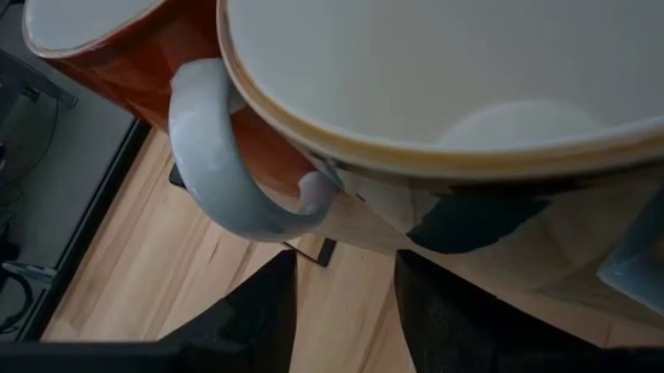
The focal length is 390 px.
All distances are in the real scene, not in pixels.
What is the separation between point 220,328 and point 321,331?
0.259m

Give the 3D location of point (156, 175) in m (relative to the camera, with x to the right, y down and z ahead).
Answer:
(-0.211, -0.013, 0.460)

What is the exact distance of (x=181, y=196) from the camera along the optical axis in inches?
16.84

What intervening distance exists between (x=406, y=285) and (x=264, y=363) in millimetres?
42

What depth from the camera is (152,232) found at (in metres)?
0.426

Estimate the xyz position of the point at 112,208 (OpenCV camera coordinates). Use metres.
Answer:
(-0.274, 0.027, 0.475)

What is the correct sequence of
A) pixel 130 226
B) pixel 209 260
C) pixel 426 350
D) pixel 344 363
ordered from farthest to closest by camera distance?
pixel 130 226, pixel 209 260, pixel 344 363, pixel 426 350

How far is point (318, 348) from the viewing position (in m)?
0.300

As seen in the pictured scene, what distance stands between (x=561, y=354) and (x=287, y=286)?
0.173 ft

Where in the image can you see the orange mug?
(138, 47)

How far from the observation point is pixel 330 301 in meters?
0.310

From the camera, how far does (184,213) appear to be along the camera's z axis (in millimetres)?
416

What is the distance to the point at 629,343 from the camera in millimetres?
226

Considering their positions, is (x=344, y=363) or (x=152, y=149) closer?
(x=344, y=363)

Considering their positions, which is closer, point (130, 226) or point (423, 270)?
point (423, 270)

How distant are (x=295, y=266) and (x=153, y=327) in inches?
13.52

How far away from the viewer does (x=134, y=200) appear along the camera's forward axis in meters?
0.461

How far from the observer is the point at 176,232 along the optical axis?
16.17 inches
